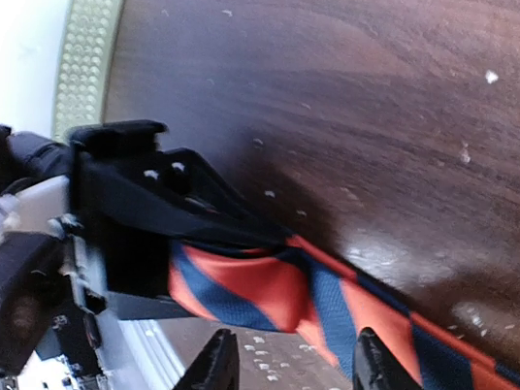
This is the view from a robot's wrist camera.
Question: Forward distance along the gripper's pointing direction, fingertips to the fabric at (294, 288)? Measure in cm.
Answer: 3.1 centimeters

